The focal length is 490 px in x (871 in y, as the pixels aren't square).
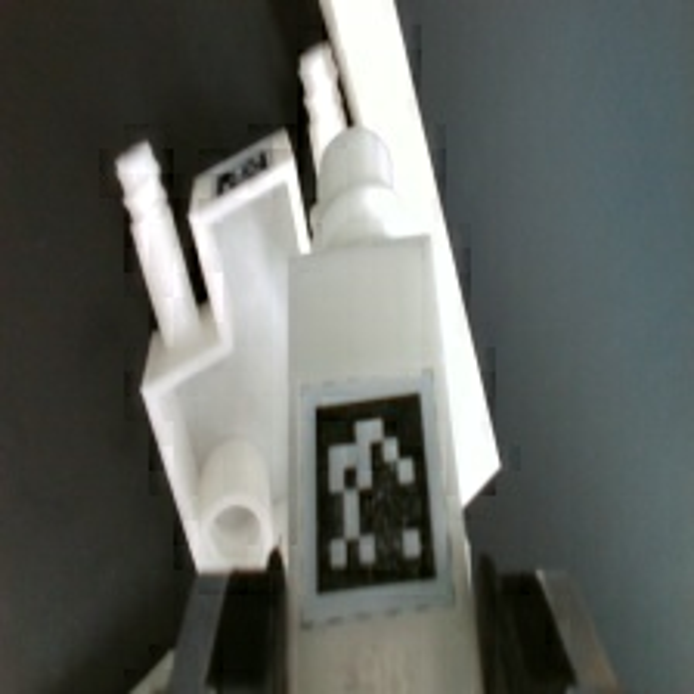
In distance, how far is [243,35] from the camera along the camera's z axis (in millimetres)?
196

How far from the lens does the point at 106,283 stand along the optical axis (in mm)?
205

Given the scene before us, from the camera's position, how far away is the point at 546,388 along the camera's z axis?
10.55 inches

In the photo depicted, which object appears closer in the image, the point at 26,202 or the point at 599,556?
the point at 26,202

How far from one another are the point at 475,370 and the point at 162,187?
14.2 cm

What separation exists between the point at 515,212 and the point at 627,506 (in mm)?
143

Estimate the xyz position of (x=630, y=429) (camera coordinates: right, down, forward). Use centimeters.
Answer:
(16.3, 2.9, 28.8)

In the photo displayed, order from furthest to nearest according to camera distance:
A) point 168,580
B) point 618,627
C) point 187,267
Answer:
point 618,627 > point 168,580 > point 187,267

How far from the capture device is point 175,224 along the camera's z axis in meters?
0.206

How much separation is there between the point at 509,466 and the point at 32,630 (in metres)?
0.248

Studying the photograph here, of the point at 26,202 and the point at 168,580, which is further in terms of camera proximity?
the point at 168,580

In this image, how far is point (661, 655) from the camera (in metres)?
0.344

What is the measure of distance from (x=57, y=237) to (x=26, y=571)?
9.4 cm

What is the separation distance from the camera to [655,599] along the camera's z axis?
1.077 feet

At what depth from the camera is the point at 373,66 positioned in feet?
0.594

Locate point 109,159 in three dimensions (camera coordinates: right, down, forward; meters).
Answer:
(-0.096, -0.041, 0.195)

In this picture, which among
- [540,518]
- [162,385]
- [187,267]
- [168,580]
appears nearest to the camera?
[162,385]

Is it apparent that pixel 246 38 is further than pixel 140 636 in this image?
No

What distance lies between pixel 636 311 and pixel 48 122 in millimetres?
286

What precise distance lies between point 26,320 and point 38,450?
0.114 feet

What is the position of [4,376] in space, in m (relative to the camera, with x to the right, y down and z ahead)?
(-0.145, 0.008, 0.205)

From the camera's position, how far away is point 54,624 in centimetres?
23.6

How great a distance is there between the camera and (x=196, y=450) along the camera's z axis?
0.224 meters
